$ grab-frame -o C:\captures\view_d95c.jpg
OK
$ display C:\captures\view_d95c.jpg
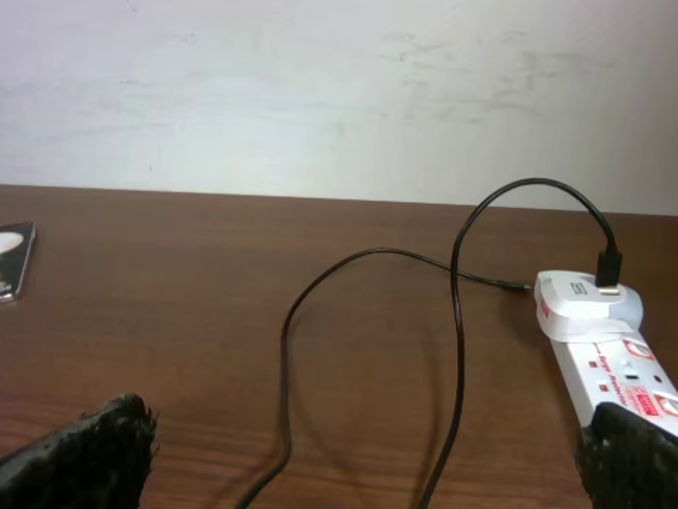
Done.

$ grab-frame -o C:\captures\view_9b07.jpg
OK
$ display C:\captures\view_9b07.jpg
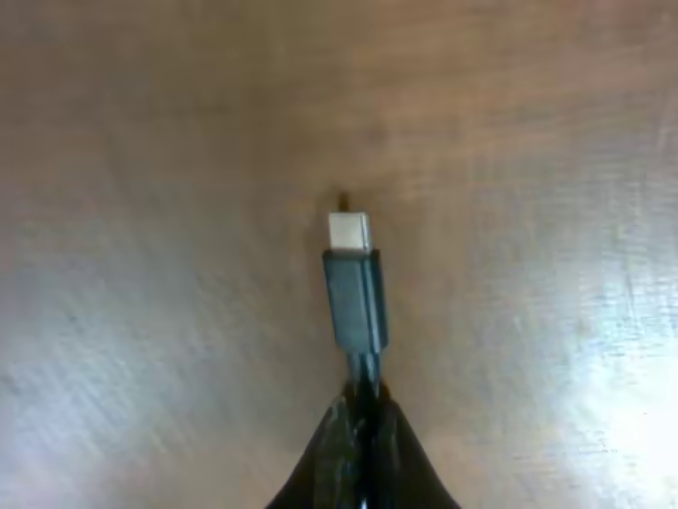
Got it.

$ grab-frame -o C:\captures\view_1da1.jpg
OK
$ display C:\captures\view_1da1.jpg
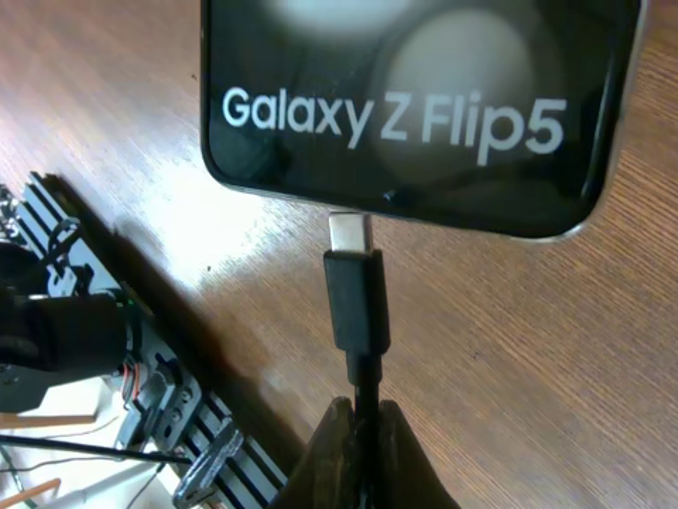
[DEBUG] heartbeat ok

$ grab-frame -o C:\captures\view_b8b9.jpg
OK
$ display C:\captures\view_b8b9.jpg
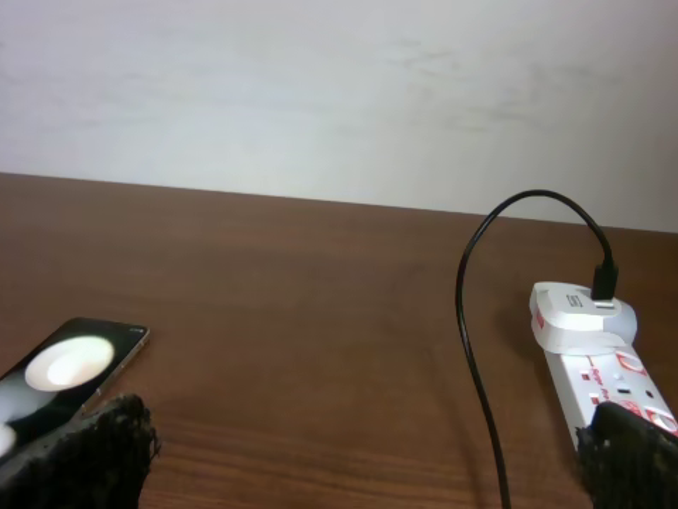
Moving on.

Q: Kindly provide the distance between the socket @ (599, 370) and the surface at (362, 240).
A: Roughly 29.3 cm.
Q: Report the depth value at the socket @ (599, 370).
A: Roughly 31.0 cm.
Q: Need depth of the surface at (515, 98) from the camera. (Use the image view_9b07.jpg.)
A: Roughly 7.7 cm.
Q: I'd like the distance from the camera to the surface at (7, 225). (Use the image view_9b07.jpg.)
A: Roughly 9.4 cm.
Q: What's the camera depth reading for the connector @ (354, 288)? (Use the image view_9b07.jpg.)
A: Roughly 8.6 cm.
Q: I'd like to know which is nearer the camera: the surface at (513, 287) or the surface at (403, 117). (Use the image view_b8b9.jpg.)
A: The surface at (513, 287).
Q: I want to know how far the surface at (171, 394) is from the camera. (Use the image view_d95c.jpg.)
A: Roughly 33.2 cm.
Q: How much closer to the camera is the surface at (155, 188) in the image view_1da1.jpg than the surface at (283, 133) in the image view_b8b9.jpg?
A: 21.1 cm.
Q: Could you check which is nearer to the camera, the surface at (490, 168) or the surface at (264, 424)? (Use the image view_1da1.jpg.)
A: The surface at (490, 168).
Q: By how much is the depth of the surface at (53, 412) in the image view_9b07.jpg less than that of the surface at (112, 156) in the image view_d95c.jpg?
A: 54.4 cm.
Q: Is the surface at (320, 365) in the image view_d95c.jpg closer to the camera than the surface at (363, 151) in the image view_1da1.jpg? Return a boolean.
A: False
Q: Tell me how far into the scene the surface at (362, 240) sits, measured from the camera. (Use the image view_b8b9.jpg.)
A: Roughly 53.8 cm.
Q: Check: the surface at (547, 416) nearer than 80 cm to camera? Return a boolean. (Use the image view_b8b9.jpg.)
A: True
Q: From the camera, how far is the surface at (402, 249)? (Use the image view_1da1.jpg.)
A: Roughly 27.4 cm.
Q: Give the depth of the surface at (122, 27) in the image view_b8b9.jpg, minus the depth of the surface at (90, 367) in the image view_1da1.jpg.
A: 23.7 cm.
